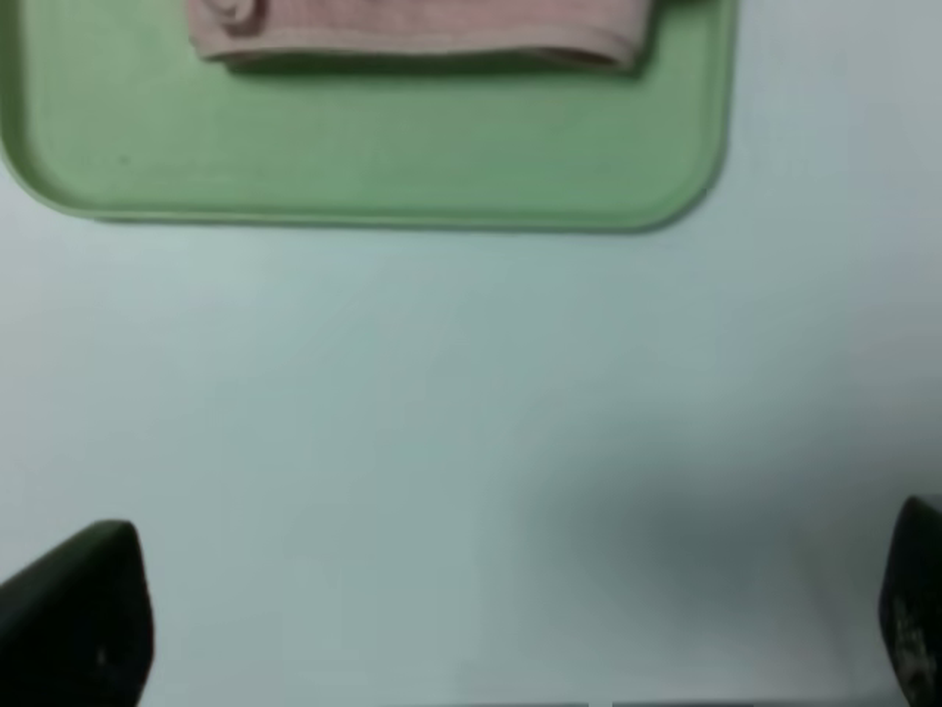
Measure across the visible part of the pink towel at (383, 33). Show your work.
Real size ~ 15.6 cm
Edges: (192, 33), (645, 33)
Size in the image = 645 - 192 = 453 px
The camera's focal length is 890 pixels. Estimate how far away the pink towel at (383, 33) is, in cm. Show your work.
Depth = focal length * real size / size in the image = 890 * 15.6 / 453 = 30.6 cm
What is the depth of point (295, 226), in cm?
34.2
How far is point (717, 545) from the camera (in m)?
0.35
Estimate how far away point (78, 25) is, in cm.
33.3
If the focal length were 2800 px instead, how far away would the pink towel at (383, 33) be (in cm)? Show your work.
Depth = focal length * real size / size in the image = 2800 * 15.6 / 453 = 96.4 cm
